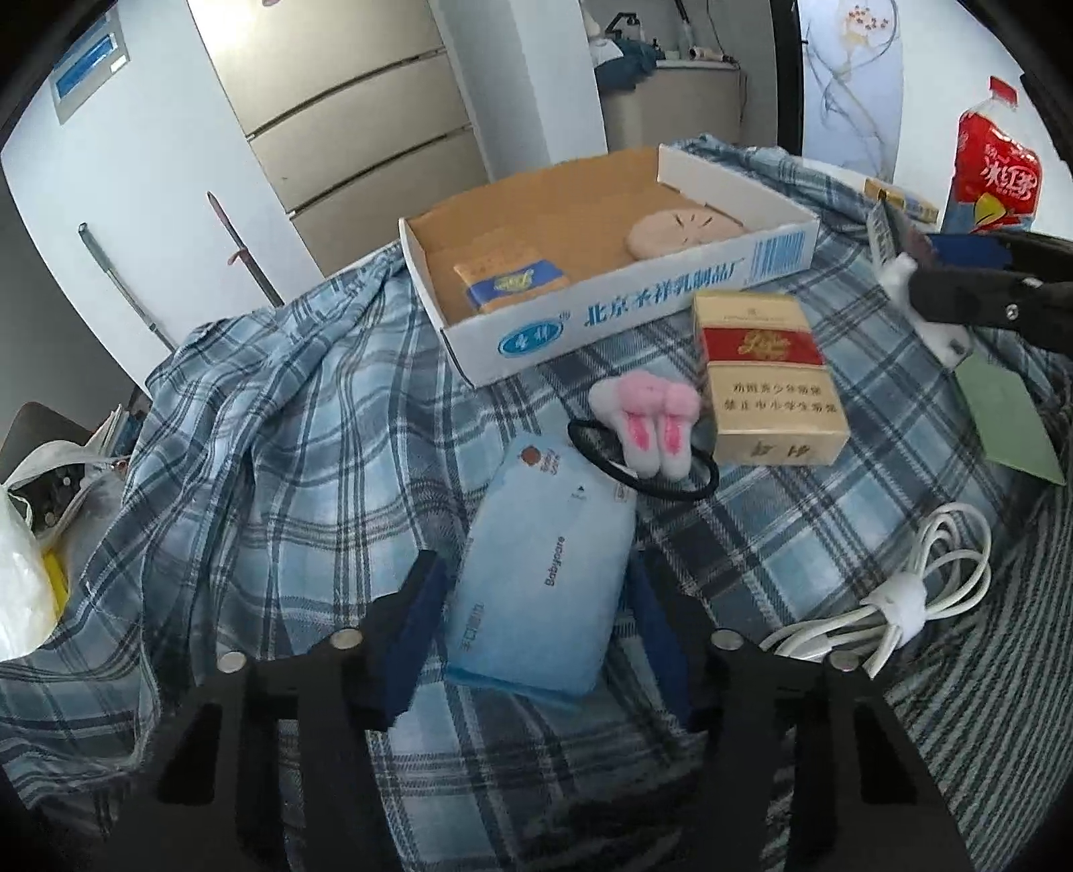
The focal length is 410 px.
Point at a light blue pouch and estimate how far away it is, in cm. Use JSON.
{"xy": [530, 616], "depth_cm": 10.5}
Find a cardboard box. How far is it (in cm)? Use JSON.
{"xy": [769, 389], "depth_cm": 14.0}
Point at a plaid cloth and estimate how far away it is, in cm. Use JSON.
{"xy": [314, 443], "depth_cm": 21.1}
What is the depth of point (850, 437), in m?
0.144
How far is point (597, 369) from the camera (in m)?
0.194
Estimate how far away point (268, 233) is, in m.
1.075
